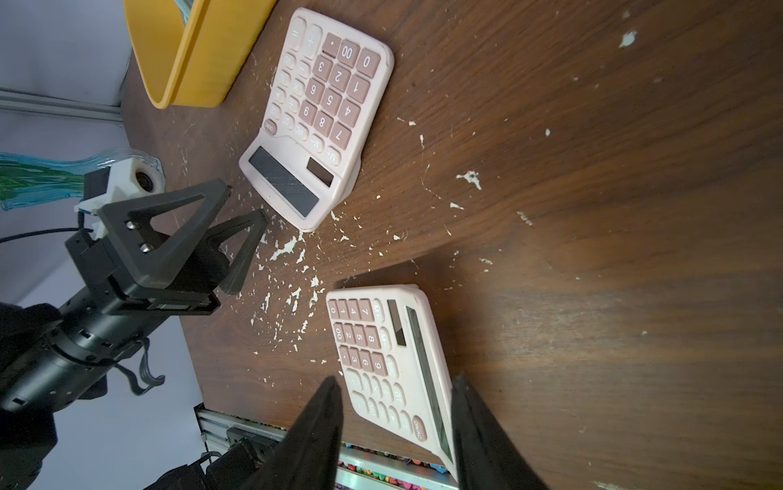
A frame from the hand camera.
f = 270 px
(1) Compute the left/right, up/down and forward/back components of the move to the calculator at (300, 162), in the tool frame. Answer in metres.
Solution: 0.082 metres to the left, 0.038 metres up, 0.180 metres forward
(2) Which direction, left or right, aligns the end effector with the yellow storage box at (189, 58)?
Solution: left
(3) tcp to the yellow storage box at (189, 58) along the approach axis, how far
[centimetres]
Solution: 24.4 centimetres
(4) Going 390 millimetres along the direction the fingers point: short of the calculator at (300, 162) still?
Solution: no
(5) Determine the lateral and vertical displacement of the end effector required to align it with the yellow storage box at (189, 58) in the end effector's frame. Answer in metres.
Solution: 0.198 metres to the left, 0.116 metres up
